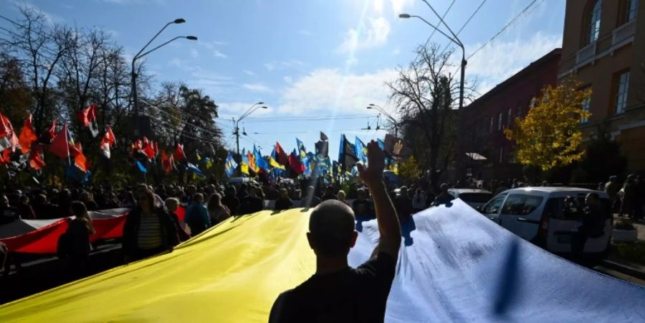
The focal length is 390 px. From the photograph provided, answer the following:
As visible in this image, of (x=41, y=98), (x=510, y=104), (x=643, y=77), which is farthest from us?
(x=510, y=104)

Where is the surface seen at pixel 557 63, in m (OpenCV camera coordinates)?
(17.61, -7.34, 29.23)

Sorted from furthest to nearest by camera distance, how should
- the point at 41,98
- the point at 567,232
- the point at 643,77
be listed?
the point at 41,98 → the point at 643,77 → the point at 567,232

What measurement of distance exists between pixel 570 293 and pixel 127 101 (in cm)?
3246

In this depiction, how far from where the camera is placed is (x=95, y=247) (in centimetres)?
1066

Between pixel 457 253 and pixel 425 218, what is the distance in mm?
1786

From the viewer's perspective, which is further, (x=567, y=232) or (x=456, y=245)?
(x=567, y=232)

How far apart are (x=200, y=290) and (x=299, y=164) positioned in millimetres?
20867

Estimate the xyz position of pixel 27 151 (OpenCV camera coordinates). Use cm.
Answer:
(-1006, -35, 1330)

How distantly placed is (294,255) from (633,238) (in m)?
10.6

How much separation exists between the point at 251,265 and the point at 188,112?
47674mm

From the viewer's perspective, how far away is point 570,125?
17328 millimetres

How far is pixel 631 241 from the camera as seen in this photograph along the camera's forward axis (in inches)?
400

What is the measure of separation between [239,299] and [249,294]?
122 millimetres

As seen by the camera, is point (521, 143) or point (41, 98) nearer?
point (521, 143)

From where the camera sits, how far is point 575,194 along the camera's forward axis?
7.90m

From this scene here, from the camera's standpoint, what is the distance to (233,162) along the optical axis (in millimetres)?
26938

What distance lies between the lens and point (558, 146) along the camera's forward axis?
1692cm

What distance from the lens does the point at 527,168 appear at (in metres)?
20.2

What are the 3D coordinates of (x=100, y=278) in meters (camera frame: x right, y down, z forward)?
(-1.94, 1.02, 3.41)

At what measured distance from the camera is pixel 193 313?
2.28 m

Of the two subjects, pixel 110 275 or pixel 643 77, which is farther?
pixel 643 77

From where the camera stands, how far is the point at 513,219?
838 centimetres
